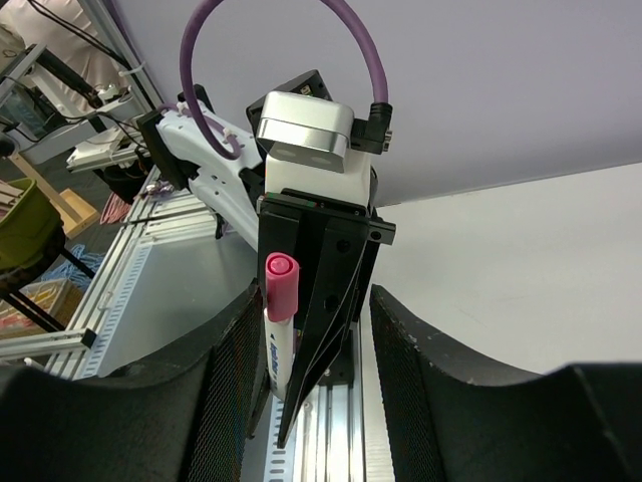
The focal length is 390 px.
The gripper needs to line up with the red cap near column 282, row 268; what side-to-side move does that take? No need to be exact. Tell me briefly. 11 mm to the left, roughly.
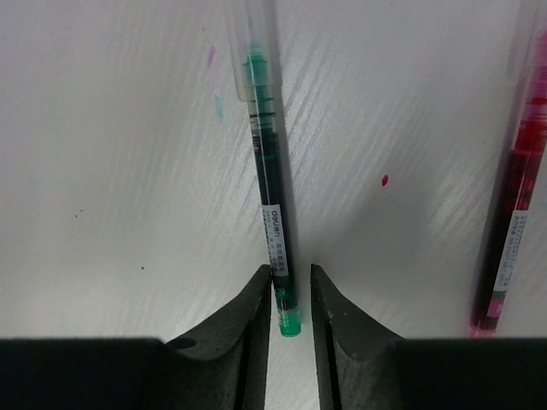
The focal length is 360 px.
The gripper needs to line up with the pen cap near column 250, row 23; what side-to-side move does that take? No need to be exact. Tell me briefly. 14 mm to the left, roughly.
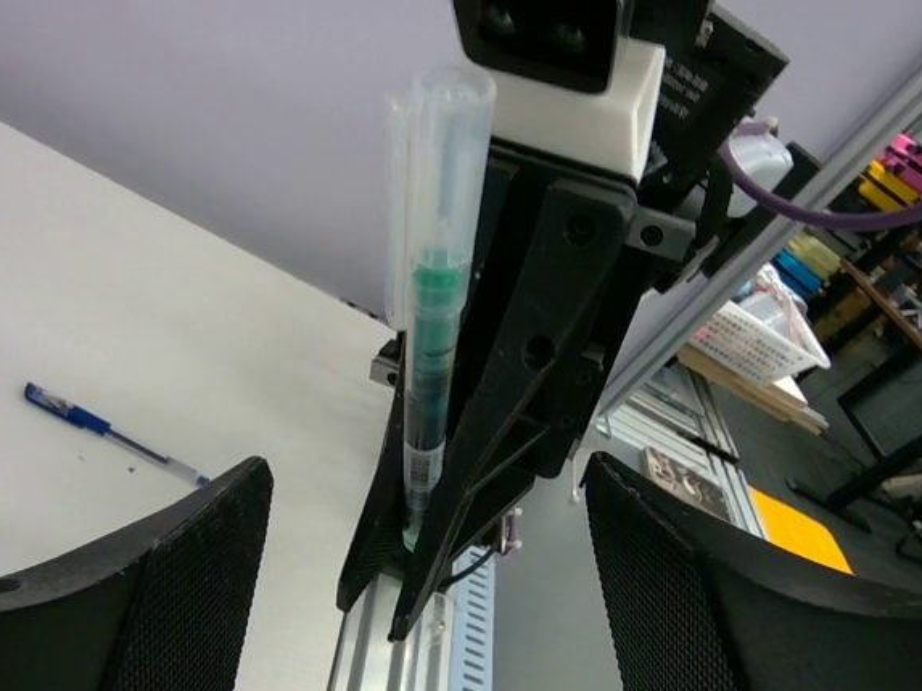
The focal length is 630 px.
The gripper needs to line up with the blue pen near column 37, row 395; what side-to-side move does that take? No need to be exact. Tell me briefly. 287 mm to the left, roughly.
